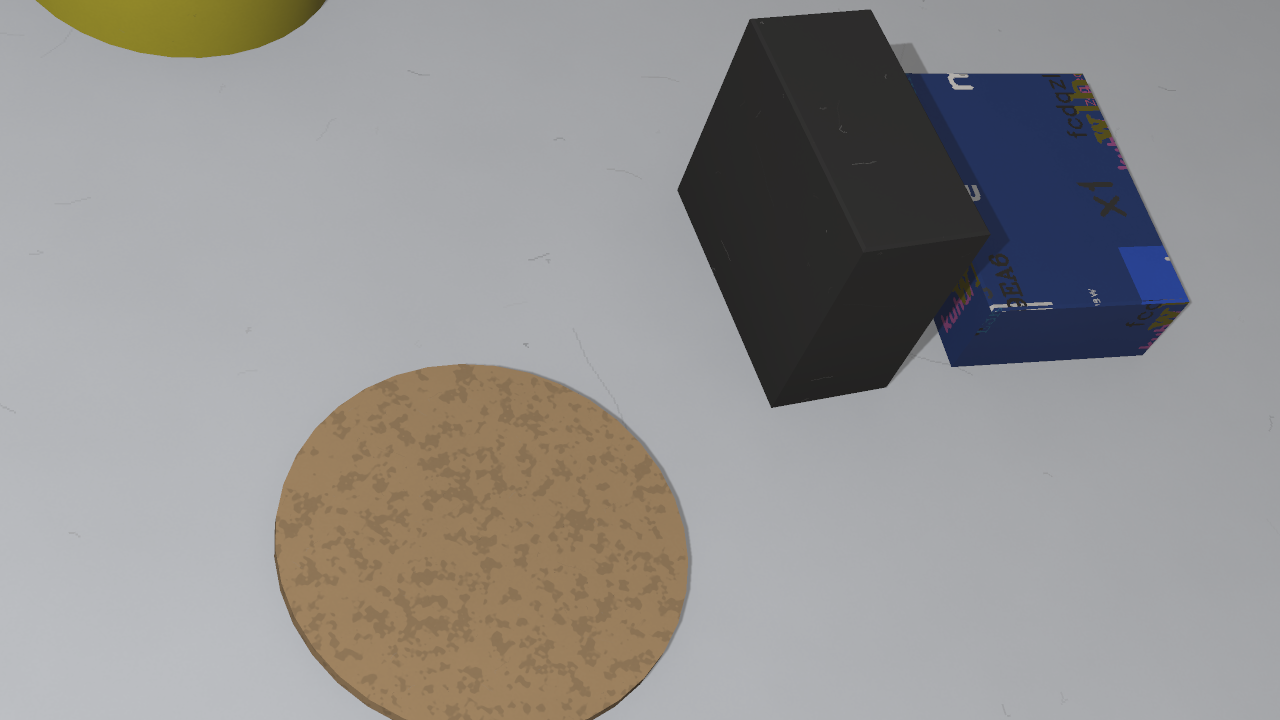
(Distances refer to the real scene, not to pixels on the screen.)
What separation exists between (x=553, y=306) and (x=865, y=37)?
0.113 metres

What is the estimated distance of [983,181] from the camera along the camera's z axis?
1.655ft

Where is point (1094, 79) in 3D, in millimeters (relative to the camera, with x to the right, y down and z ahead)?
(157, -97, 589)

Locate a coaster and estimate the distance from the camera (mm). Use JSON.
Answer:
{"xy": [480, 549], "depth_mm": 425}

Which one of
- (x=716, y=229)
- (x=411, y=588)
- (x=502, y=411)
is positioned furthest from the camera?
(x=716, y=229)

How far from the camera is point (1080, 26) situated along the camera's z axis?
60.3cm

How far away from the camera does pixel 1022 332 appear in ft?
1.614

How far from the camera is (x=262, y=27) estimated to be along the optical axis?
19.53 inches

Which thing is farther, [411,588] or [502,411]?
[502,411]

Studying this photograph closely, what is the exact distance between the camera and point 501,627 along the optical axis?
1.360ft

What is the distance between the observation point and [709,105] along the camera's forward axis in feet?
1.758

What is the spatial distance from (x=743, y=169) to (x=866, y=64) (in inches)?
1.74

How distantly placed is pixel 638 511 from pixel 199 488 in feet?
0.364

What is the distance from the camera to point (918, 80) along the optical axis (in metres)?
0.522

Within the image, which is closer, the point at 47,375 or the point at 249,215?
the point at 47,375

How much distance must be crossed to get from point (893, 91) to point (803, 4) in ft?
0.434

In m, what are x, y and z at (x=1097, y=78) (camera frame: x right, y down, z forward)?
(0.159, -0.098, 0.590)

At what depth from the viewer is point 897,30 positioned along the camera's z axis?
578 millimetres
